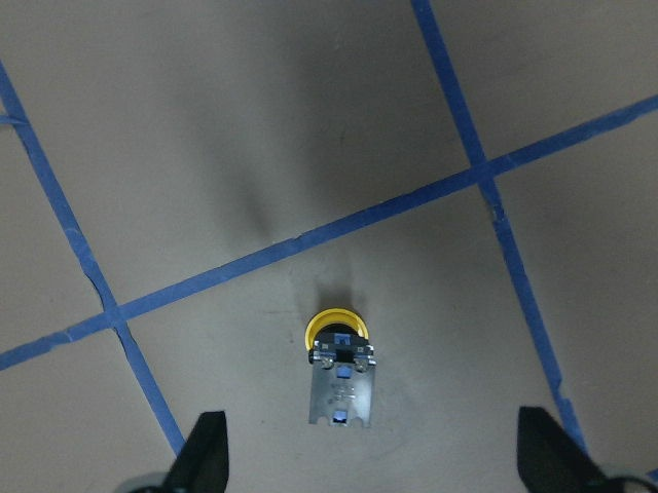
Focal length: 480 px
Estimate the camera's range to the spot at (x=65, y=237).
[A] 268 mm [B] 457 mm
[A] 268 mm
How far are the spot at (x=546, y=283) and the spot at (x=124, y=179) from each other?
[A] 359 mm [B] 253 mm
[B] 253 mm
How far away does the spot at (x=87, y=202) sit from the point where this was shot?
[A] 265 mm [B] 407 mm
[A] 265 mm
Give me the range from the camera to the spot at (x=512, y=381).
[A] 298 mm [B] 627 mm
[A] 298 mm
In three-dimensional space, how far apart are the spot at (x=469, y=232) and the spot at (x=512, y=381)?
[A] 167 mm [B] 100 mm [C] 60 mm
[B] 100 mm
